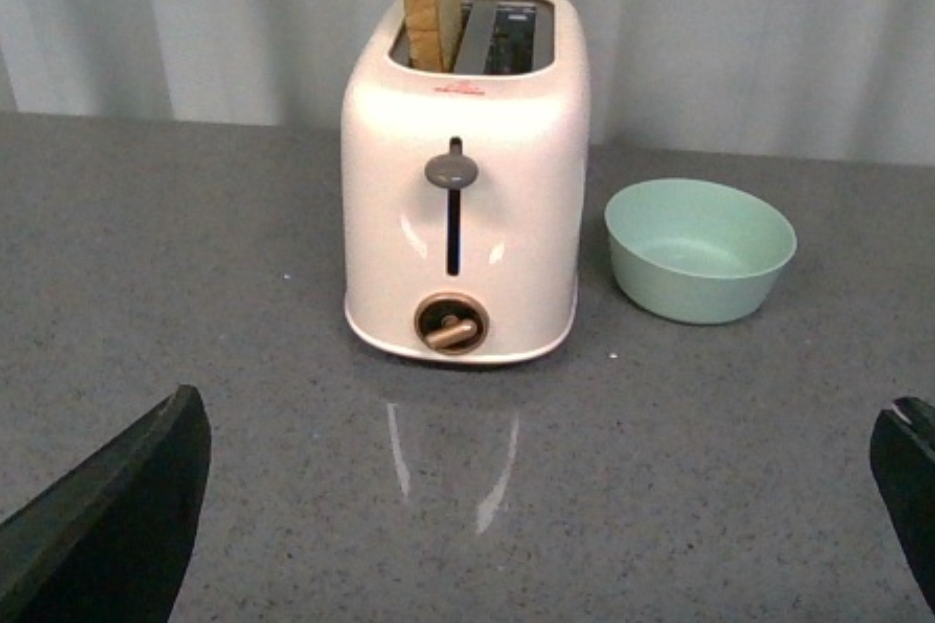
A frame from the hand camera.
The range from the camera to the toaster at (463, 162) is 38.1 cm.
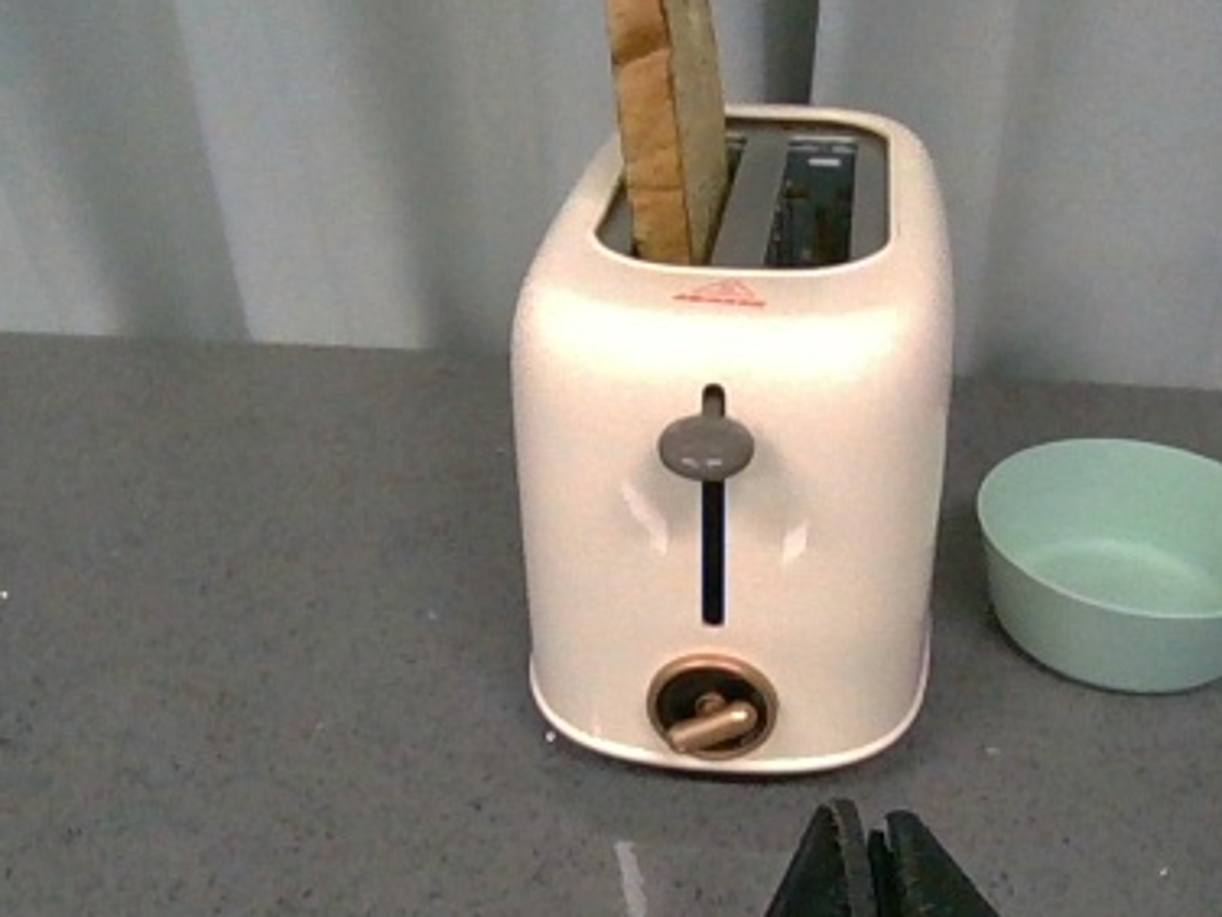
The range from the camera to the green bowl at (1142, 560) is 53.5 cm.
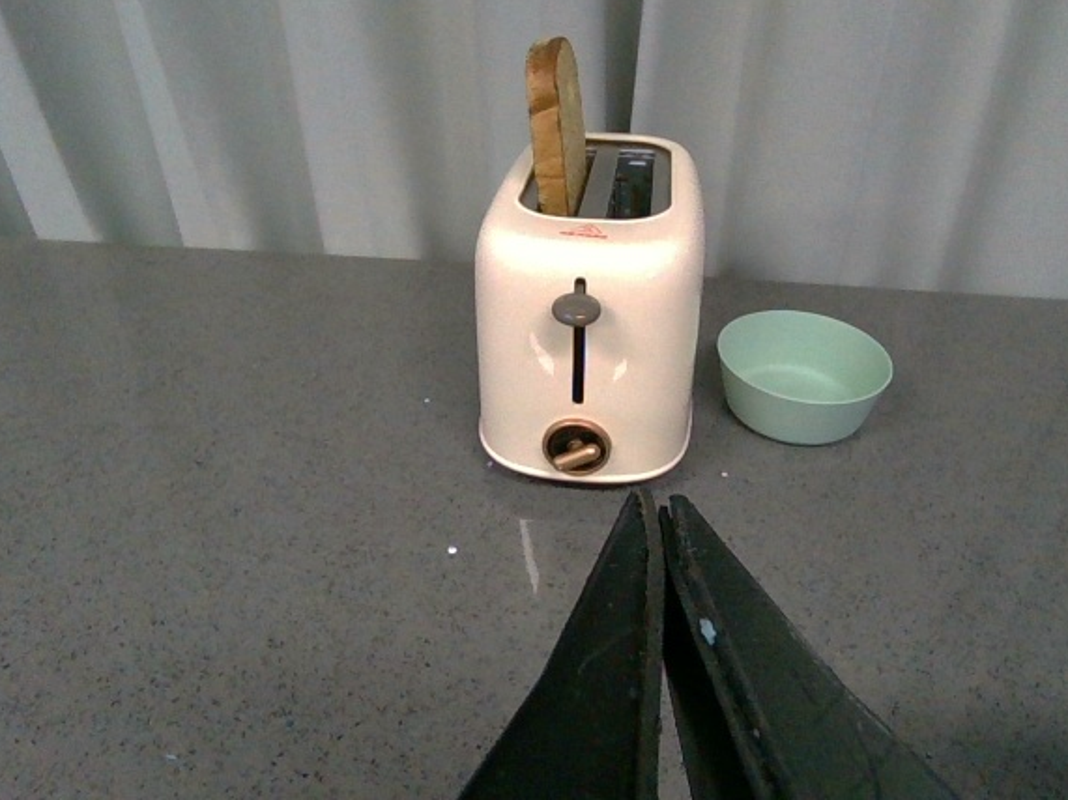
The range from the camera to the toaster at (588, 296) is 37.0 cm.
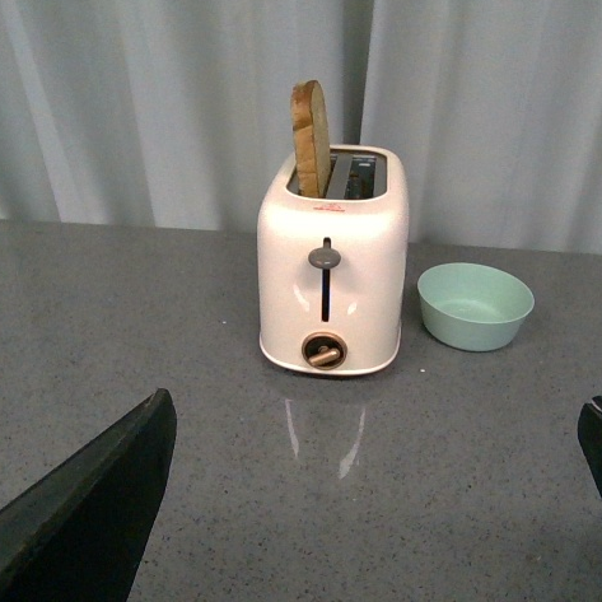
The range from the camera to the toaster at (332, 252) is 38.3 cm.
